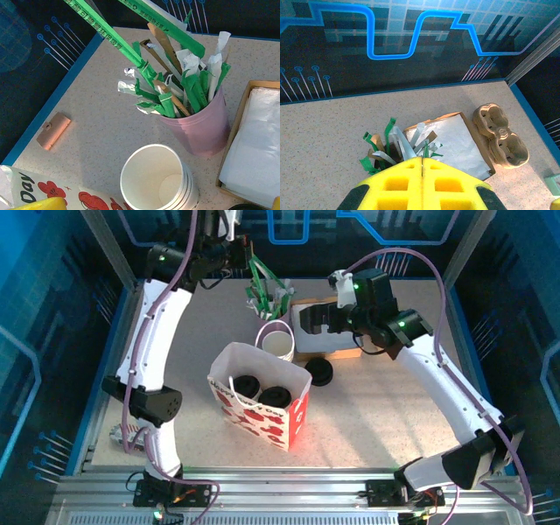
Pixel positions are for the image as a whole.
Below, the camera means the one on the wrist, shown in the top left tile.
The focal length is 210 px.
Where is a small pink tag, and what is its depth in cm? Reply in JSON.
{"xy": [53, 130], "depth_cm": 59.7}
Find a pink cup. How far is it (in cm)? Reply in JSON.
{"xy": [199, 125], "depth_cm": 30.7}
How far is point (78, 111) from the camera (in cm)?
61.7
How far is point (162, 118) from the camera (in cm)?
31.2
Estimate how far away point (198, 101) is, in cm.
27.8
